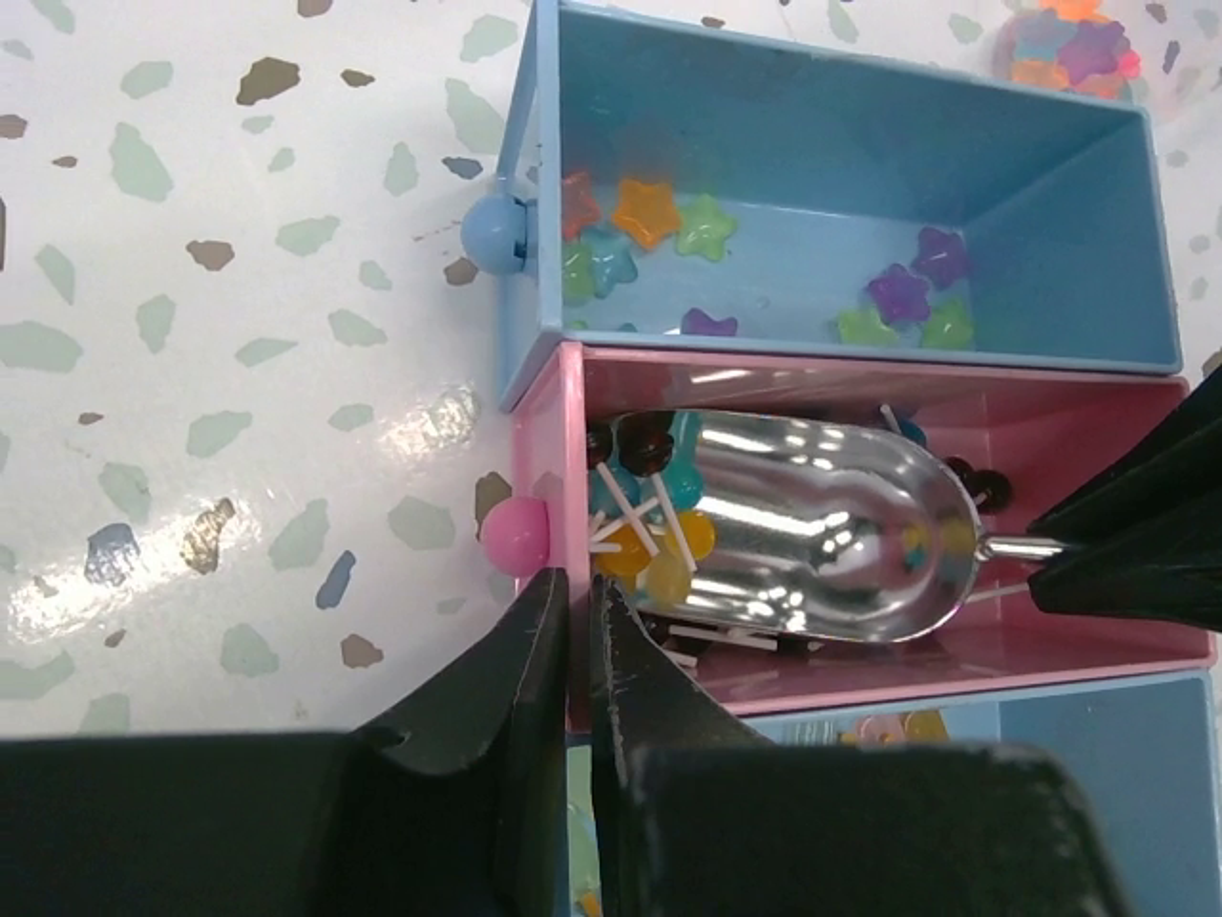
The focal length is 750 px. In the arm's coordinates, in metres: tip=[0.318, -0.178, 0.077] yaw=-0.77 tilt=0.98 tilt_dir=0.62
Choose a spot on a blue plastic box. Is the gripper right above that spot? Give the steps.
Blue plastic box: at (860, 132)
Where the gripper would land: (531, 576)
Offset right in the picture ≈ 0.078 m
Offset up in the picture ≈ 0.118 m
Picture right, in the arm's axes = (cos(yaw), sin(yaw)) = (cos(-0.77), sin(-0.77)) = (0.718, -0.696)
Picture up, in the arm's axes = (-sin(yaw), cos(yaw)) = (0.696, 0.718)
Move = offset right × picture right + offset up × picture up = 0.078 × (0.718, -0.696) + 0.118 × (0.696, 0.718) = (0.138, 0.030) m
Goal = tip + move = (0.318, -0.178) + (0.138, 0.030) = (0.456, -0.148) m
Distance to move = √(0.138² + 0.030²) = 0.141 m
Lined up (within 0.02 m)? 0.141 ≥ 0.02, so no
